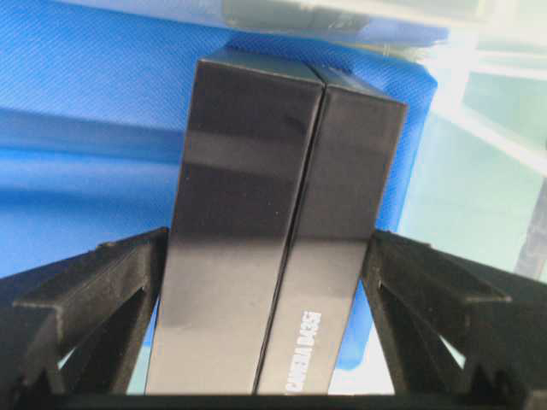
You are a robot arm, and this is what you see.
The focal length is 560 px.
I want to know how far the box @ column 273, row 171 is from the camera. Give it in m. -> 0.137 m
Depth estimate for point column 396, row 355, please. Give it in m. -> 0.130 m
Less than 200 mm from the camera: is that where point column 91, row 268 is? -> yes
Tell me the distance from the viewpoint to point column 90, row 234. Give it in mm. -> 242 mm
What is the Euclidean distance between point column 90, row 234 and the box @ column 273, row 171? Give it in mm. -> 133 mm
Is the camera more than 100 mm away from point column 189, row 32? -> yes
